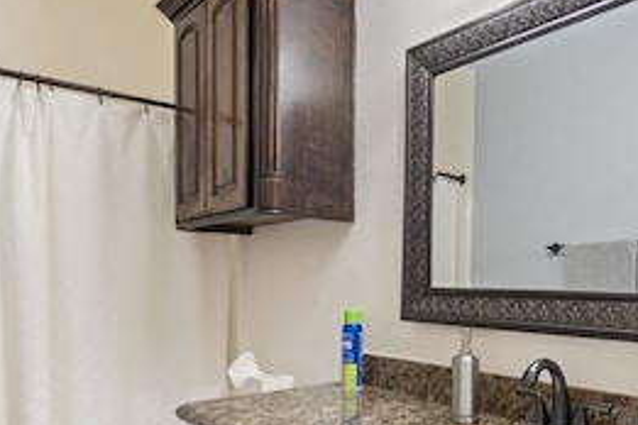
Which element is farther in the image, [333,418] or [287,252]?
[287,252]

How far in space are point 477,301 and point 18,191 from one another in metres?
1.58

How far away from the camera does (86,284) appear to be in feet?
7.18

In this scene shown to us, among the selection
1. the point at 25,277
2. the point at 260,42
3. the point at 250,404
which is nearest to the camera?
the point at 250,404

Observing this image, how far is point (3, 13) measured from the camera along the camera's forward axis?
2639 millimetres

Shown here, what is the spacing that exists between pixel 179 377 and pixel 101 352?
0.91 ft

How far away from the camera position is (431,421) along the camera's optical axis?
1.17 meters

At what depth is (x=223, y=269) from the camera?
7.84 feet

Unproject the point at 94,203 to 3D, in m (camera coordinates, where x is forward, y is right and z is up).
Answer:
(2.25, -0.73, 0.00)

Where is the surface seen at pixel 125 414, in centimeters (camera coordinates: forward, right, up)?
(217, -66, -74)

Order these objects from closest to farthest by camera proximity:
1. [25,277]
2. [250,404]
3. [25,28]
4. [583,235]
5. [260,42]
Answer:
1. [583,235]
2. [250,404]
3. [260,42]
4. [25,277]
5. [25,28]

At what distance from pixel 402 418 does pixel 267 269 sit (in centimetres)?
110

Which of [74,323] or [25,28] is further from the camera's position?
[25,28]

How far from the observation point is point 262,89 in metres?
1.67

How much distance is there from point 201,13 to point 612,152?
1.38 meters

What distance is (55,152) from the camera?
2.22 metres

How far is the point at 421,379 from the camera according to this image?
140cm

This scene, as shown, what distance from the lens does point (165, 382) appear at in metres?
2.24

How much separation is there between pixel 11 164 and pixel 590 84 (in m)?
1.83

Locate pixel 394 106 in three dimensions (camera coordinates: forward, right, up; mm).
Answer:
(1625, 229, 282)

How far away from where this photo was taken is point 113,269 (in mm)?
2235

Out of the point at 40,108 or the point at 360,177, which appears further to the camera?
the point at 40,108

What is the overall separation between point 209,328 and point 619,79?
1.77 meters
